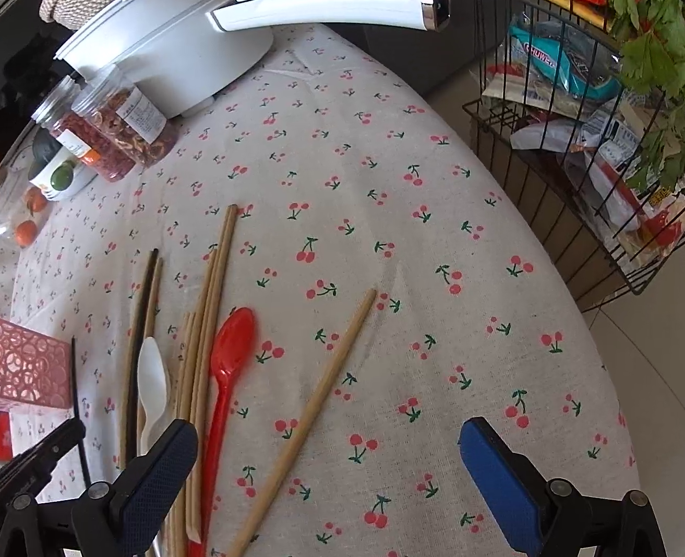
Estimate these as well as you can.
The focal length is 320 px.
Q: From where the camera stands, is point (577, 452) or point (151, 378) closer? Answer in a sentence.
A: That's point (577, 452).
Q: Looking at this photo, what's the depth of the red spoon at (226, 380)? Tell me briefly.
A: Maybe 6.7 inches.
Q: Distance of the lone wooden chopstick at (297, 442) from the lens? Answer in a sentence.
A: The depth is 5.8 inches.
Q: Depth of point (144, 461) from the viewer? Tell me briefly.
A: Roughly 2.6 inches.
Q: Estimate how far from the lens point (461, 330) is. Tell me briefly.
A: Roughly 6.1 inches from the viewpoint.
